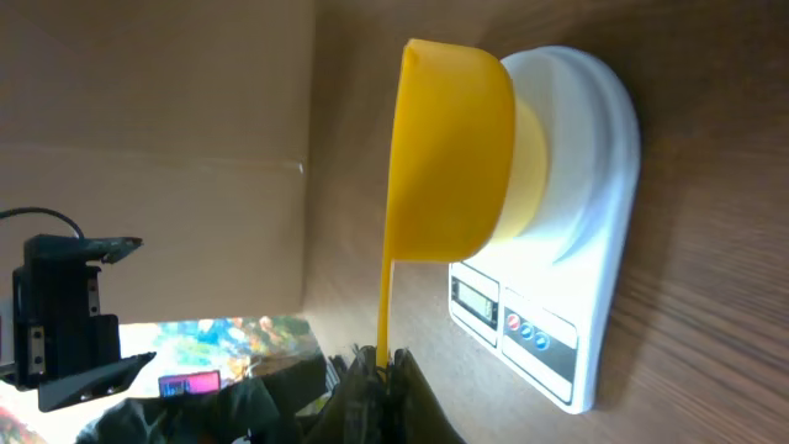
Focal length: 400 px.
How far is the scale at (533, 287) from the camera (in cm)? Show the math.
Actual size ~ 21.6 cm
Edges: (514, 370), (577, 51)
Size in the image = sqrt((577 - 514)**2 + (370 - 51)**2) = 325 px
Depth = focal length * actual size / size in the image = 400 * 21.6 / 325 = 26.6 cm
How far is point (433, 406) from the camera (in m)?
0.065
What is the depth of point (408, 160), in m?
0.091
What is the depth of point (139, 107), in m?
0.869
